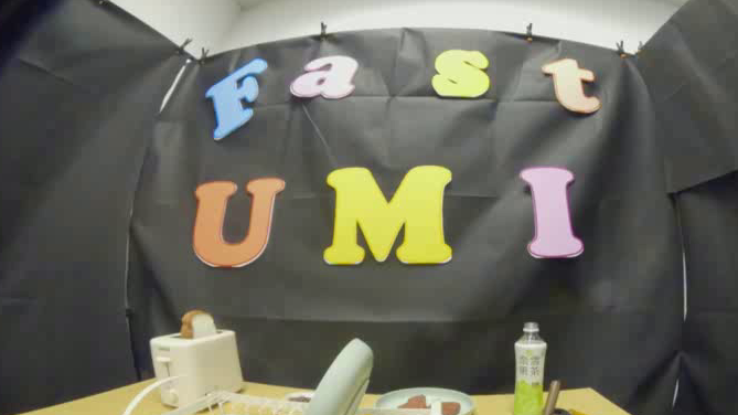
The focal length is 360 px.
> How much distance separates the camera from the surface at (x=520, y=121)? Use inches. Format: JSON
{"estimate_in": 41.3}
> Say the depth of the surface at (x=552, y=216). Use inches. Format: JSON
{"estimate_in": 36.3}
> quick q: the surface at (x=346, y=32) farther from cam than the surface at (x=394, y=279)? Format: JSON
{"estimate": true}
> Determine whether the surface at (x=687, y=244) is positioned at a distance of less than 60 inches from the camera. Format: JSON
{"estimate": true}
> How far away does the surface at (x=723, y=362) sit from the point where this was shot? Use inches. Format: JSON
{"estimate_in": 19.0}
